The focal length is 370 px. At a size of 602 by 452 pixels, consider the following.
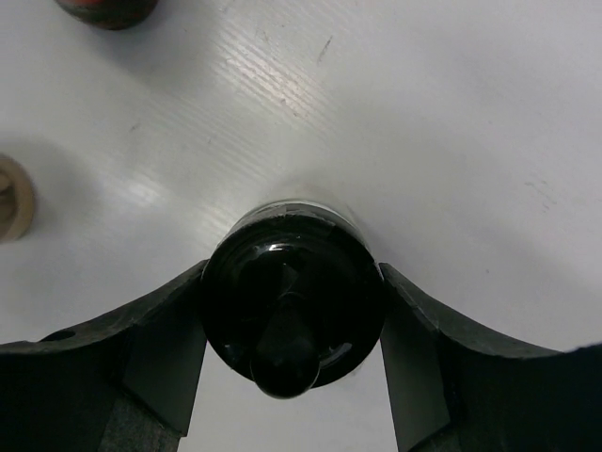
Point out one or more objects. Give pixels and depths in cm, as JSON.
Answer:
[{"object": "black-capped jar", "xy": [287, 315], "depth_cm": 9.2}]

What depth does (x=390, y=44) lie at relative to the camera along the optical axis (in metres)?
0.22

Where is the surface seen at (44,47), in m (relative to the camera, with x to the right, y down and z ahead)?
(-0.161, -0.108, 0.223)

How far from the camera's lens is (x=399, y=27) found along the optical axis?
22.2 cm

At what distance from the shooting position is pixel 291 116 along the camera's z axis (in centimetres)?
23.3

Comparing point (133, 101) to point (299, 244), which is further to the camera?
point (133, 101)

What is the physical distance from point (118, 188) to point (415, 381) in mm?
224

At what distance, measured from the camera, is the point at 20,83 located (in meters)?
0.23

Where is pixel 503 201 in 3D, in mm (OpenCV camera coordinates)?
(130, -15, 245)

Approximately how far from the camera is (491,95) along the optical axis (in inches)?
9.06

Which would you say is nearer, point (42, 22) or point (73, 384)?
point (73, 384)

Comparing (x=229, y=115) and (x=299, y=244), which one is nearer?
(x=299, y=244)

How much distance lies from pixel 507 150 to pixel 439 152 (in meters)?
0.04

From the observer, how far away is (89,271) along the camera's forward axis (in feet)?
0.84

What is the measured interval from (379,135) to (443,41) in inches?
2.63

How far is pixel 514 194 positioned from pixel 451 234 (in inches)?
1.93

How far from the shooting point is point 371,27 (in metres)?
0.22

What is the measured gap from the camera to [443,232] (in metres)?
0.25
